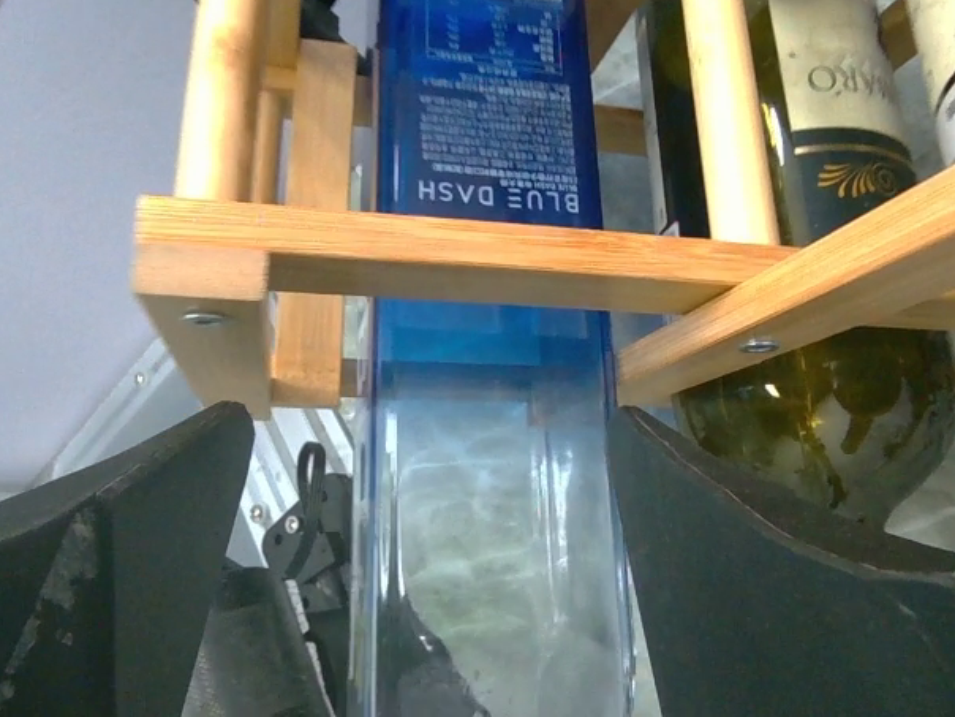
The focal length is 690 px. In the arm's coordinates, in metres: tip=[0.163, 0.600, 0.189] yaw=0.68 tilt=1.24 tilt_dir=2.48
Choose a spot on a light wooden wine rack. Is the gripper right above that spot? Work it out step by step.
Light wooden wine rack: pixel (231, 249)
Where the gripper would land: (468, 431)
Error right in the image: about 0.002 m
Error up in the image: about 0.019 m
Image right, in the arm's axes = (cos(yaw), sin(yaw)) = (cos(0.68), sin(0.68)) = (0.778, 0.629)
Image up, in the arm's axes = (-sin(yaw), cos(yaw)) = (-0.629, 0.778)
Move = error right * image right + error up * image up = 0.002 * (0.778, 0.629) + 0.019 * (-0.629, 0.778) = (-0.010, 0.016) m
New position = tip + move = (0.163, 0.600) + (-0.010, 0.016) = (0.153, 0.616) m
Distance to move = sqrt((-0.010)^2 + 0.016^2) = 0.019 m
Lined up (within 0.02 m)? 0.019 < 0.02, so yes
